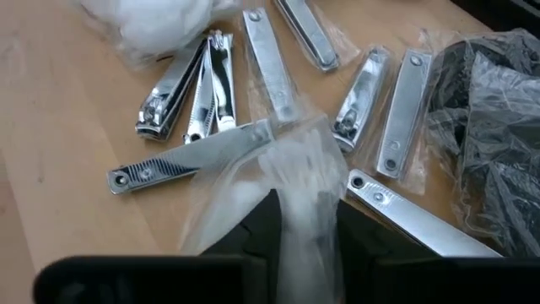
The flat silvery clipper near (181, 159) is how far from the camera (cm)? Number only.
12.7
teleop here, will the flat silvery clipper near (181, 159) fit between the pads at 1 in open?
yes
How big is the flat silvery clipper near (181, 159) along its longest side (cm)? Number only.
8.0
